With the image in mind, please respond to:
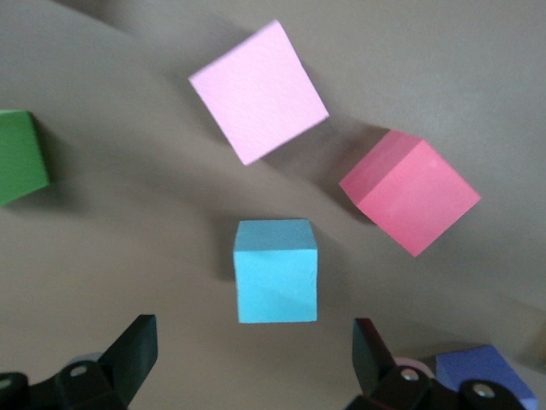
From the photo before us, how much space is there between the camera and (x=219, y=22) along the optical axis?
0.777ft

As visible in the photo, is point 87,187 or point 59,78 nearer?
point 59,78

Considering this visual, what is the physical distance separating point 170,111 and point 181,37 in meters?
0.053

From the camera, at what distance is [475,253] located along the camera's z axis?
0.971 ft

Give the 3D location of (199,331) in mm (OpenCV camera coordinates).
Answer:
(-71, 123, 323)

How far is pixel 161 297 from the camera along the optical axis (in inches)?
12.22

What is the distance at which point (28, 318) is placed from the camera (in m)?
0.318

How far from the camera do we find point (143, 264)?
0.982ft

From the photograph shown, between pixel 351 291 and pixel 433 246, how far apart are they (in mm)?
83

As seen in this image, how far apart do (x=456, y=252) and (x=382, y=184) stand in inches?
5.37

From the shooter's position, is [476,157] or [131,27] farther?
[476,157]

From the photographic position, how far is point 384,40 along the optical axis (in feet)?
0.788

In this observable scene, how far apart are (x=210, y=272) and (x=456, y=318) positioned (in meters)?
0.241

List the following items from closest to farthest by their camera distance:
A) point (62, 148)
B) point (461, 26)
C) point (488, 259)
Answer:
point (461, 26)
point (62, 148)
point (488, 259)

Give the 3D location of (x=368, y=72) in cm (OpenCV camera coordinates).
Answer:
(7.1, -9.8, 24.7)

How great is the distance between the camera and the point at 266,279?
236 mm

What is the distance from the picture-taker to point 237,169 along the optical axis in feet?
0.890

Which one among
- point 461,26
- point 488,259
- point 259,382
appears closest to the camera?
point 461,26

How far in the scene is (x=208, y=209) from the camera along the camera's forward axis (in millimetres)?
283

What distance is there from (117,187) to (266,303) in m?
0.154

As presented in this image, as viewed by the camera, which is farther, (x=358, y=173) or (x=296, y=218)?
(x=296, y=218)

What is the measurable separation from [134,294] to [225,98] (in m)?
0.212

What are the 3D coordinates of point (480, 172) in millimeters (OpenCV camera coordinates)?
(171, -27, 272)
